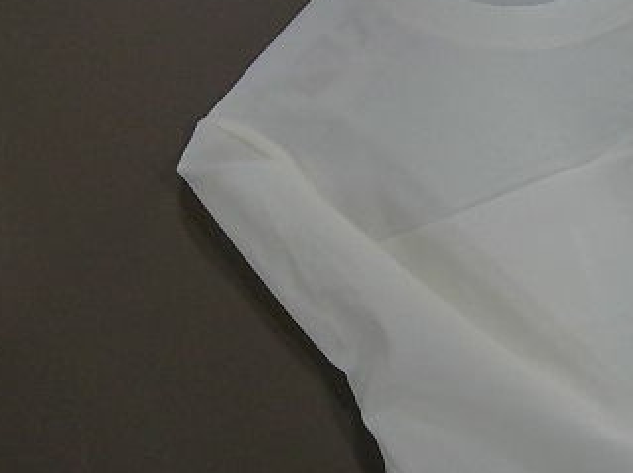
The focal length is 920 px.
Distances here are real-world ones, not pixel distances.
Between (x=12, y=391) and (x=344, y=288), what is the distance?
0.147 meters

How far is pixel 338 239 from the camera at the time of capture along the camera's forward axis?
41.4 centimetres

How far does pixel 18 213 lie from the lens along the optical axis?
1.445ft

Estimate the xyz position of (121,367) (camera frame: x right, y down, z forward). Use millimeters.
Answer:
(-83, 56, 410)

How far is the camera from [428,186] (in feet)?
1.381

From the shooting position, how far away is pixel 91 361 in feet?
1.352

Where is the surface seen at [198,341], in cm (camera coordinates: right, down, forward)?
(-5.1, 4.6, 41.0)

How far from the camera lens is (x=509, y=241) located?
0.407 meters

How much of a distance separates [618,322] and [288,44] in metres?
0.207

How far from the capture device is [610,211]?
40.6cm

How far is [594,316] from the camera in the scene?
391 millimetres

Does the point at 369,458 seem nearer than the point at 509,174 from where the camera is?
Yes

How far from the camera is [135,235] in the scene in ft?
1.412

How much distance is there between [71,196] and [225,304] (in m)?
0.091

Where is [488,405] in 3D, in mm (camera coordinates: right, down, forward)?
(72, 71, 382)

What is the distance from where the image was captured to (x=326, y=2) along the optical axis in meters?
0.460

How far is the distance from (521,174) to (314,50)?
12.0 cm

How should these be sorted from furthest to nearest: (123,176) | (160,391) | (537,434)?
(123,176) > (160,391) > (537,434)

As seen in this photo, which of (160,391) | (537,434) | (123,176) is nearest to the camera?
(537,434)

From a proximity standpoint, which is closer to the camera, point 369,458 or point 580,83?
point 369,458

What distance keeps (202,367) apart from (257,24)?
0.173m

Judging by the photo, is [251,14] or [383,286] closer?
[383,286]

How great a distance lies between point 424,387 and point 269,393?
0.218 ft
